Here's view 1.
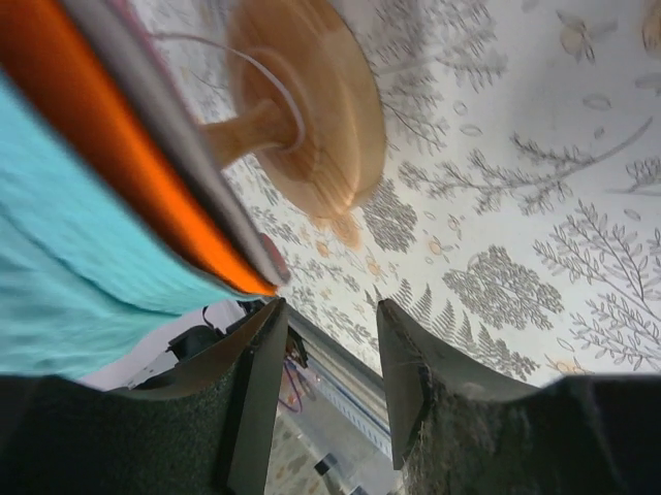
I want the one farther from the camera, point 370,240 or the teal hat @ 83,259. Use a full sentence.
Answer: Comparing how far point 370,240 and the teal hat @ 83,259 are from the camera, the farther is point 370,240.
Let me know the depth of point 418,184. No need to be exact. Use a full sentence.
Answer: Looking through the camera, point 418,184 is about 237 mm away.
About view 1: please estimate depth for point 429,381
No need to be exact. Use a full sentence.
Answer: The camera is separated from point 429,381 by 74 mm.
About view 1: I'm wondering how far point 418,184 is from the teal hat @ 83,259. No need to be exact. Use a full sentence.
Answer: The segment joining the teal hat @ 83,259 and point 418,184 has a length of 175 mm.
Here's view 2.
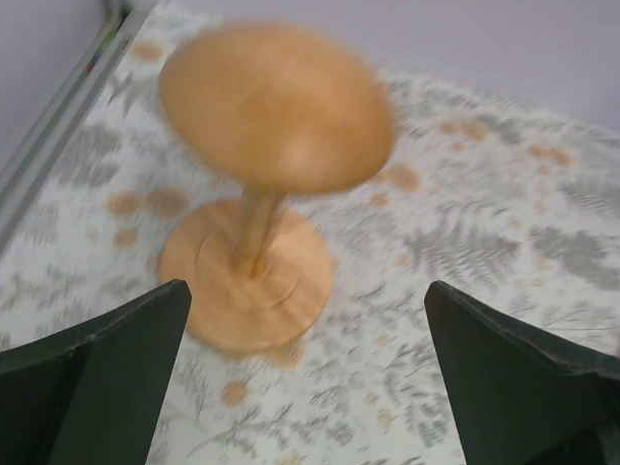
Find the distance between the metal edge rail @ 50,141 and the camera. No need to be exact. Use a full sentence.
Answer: In camera coordinates, the metal edge rail @ 50,141 has a depth of 406 mm.
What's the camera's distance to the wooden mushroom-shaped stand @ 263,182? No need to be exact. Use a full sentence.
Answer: Looking through the camera, the wooden mushroom-shaped stand @ 263,182 is about 165 mm away.
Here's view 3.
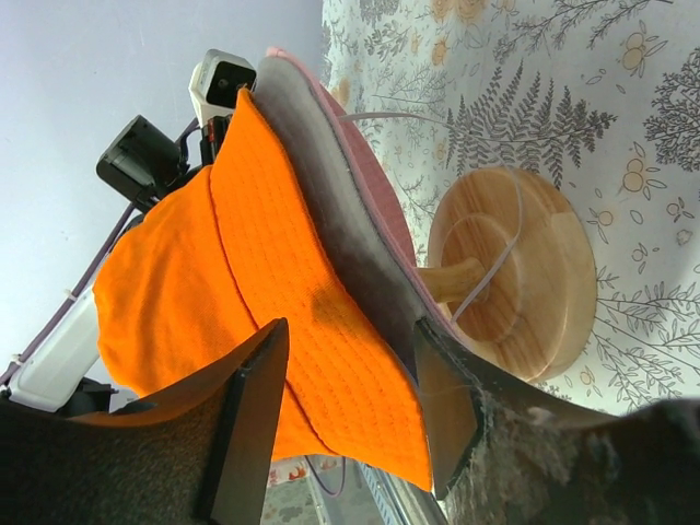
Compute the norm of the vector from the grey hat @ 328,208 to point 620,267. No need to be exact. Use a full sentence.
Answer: The segment joining the grey hat @ 328,208 and point 620,267 has a length of 167 mm.
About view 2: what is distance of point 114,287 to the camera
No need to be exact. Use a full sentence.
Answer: Measured from the camera, point 114,287 is 338 mm away.
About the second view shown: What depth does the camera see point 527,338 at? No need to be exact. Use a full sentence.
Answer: Looking through the camera, point 527,338 is about 89 mm away.
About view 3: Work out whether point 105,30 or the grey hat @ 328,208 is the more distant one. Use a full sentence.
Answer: Of the two, point 105,30 and the grey hat @ 328,208, the farther is point 105,30.
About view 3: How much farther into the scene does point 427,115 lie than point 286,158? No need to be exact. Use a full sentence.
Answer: Behind point 286,158, at a greater camera distance, sits point 427,115, by 216 mm.
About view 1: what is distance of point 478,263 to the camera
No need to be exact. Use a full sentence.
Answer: Point 478,263 appears at a camera distance of 230 mm.
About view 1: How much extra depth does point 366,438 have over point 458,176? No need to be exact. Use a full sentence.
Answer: Depth-wise, point 366,438 exceeds point 458,176 by 376 mm.
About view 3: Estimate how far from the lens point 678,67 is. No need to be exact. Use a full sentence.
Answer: The distance from the camera to point 678,67 is 192 mm.
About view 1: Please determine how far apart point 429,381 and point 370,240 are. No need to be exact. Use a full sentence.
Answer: distance from point 429,381 to point 370,240 is roughly 239 mm
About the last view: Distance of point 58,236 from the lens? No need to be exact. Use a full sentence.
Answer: Point 58,236 appears at a camera distance of 700 mm.
